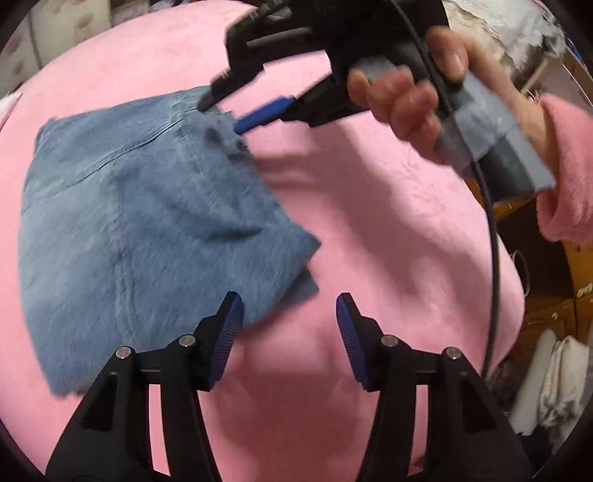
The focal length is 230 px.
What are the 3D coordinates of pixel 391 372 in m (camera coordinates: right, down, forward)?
(0.033, 0.043, 0.060)

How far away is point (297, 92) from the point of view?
0.288 m

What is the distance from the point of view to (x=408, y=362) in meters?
0.063

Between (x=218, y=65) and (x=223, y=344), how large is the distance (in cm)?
44.9

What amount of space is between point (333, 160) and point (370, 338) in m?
0.200

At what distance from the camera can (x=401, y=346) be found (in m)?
0.072

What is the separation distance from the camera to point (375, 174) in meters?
0.240

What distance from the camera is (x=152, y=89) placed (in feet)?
0.848

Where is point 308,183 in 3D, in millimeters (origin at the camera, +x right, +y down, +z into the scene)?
(17, -57, 216)

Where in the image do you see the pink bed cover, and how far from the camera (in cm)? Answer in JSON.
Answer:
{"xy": [371, 223], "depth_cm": 21.2}

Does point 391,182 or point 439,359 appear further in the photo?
point 391,182

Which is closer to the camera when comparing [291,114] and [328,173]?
[291,114]

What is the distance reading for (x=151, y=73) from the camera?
0.906 ft

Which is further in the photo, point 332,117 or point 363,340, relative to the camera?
point 332,117

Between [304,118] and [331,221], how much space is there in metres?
0.095

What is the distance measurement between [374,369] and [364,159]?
23.5 centimetres

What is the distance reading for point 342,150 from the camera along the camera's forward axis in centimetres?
24.4

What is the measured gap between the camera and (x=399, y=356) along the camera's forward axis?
67 mm
